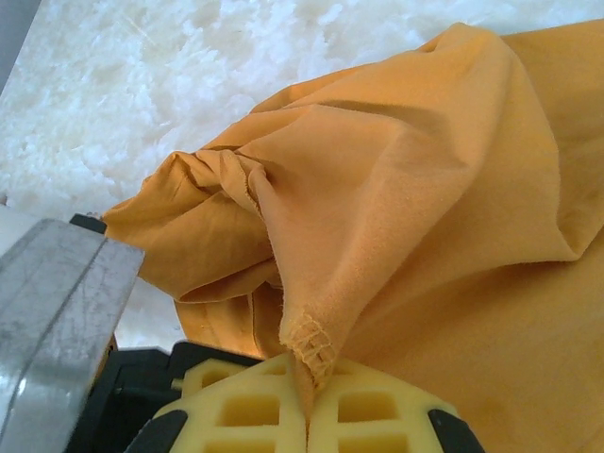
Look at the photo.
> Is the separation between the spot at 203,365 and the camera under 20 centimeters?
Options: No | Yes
Yes
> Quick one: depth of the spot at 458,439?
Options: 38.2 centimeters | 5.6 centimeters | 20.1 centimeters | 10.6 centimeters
5.6 centimeters
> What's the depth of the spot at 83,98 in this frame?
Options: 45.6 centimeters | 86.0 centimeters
45.6 centimeters
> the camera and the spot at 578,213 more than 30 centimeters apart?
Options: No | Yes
No
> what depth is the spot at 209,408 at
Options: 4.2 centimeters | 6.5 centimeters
6.5 centimeters
